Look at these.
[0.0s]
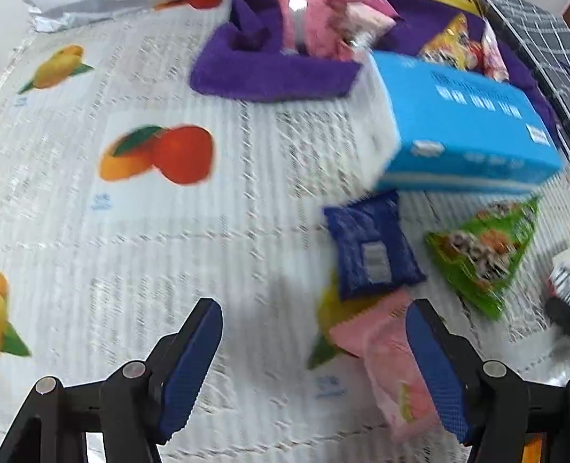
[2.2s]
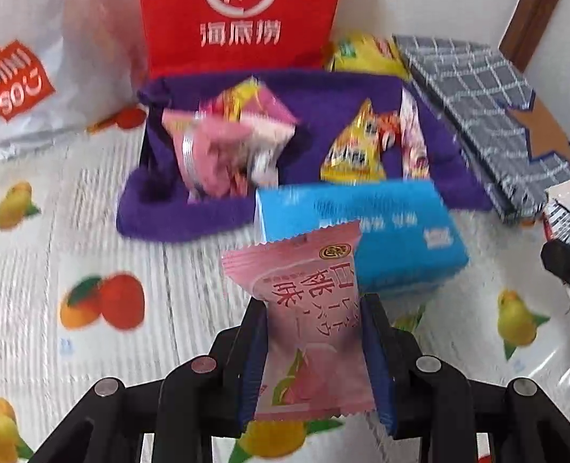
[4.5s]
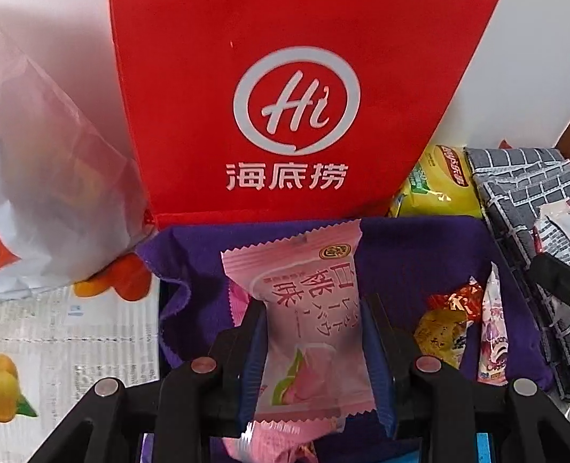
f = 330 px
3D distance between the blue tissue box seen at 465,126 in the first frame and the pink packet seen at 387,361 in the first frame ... 5.6 inches
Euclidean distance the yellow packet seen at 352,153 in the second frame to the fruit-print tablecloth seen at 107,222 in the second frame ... 9.7 inches
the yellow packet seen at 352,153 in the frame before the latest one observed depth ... 12.2 inches
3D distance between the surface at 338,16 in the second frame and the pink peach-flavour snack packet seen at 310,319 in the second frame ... 19.8 inches
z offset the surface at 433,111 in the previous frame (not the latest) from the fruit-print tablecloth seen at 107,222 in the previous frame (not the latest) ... 3.1 inches
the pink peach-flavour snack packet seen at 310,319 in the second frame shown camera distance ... 4.0 inches
